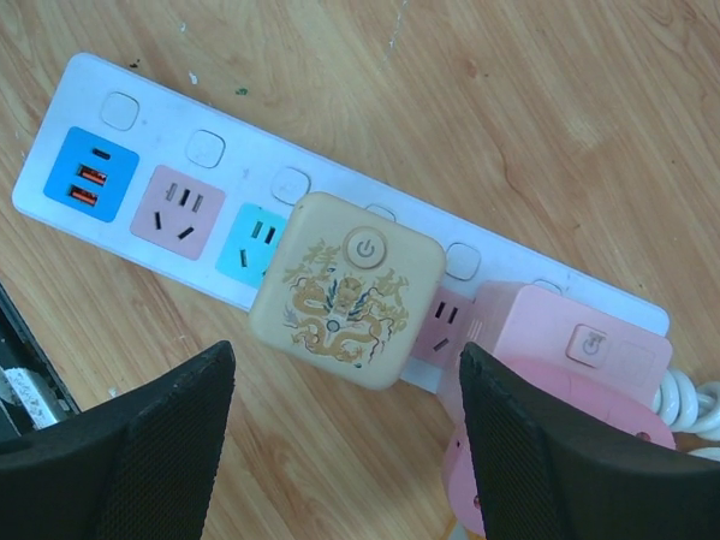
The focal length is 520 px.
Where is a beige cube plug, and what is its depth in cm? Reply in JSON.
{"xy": [347, 290], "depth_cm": 17.4}
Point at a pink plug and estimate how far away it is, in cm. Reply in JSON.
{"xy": [565, 352], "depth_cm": 17.5}
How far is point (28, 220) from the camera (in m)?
0.259
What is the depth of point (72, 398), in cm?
26.1
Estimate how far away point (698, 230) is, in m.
0.268
